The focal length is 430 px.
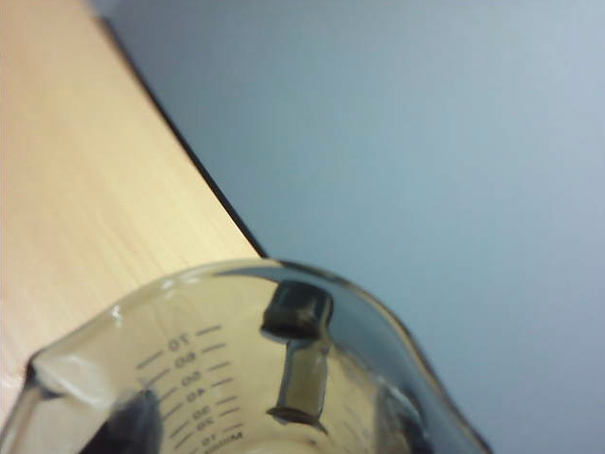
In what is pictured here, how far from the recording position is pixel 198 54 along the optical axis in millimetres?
631

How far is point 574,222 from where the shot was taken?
0.427m

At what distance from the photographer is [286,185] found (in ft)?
1.929

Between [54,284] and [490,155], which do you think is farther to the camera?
[490,155]

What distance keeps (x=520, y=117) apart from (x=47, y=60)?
56.5cm

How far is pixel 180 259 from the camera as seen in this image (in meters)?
0.508

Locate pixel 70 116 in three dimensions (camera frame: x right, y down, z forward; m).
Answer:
(-0.277, -0.132, 0.527)

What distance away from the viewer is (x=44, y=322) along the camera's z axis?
0.352 meters

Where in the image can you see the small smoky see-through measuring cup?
(236, 380)

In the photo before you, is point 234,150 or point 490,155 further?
point 234,150

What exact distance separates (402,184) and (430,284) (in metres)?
0.123

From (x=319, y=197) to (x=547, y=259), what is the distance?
268mm

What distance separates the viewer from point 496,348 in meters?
0.485

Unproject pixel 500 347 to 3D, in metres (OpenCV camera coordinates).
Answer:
(0.220, 0.133, 0.482)

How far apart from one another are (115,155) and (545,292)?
1.690 feet

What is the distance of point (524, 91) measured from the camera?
43.1cm

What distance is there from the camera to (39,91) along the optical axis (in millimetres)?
515

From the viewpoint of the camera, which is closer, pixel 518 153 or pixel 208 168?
pixel 518 153
